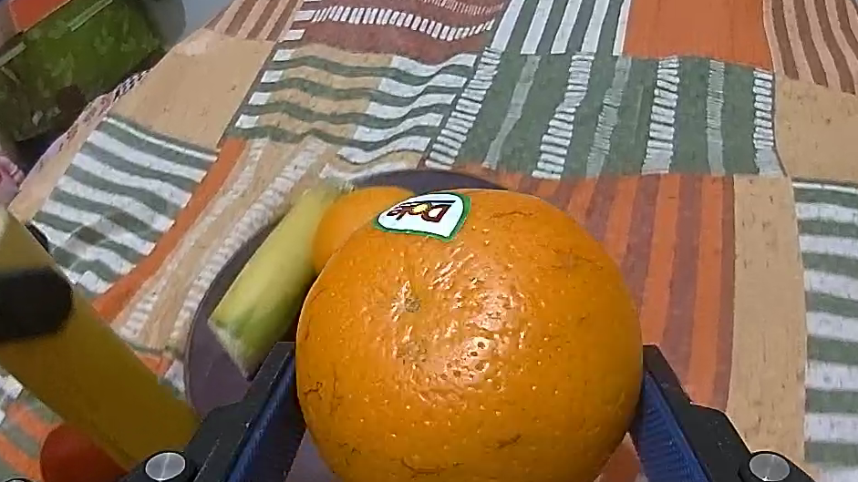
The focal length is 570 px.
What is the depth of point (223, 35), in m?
0.485
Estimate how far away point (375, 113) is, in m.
0.416
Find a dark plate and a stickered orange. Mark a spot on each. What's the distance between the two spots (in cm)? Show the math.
Dark plate: at (212, 379), depth ≈ 25.3 cm
Stickered orange: at (470, 334), depth ≈ 8.7 cm
Gap in the image plane ≈ 13.9 cm
Depth gap = 25.3 - 8.7 = 16.6 cm
Total distance = √(gap in the image plane² + depth gap²) = √(13.9² + 16.6²) = 21.7 cm
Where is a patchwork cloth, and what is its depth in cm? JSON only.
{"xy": [658, 63], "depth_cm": 37.5}
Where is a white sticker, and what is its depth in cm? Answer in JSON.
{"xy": [435, 215], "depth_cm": 10.2}
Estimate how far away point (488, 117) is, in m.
0.380
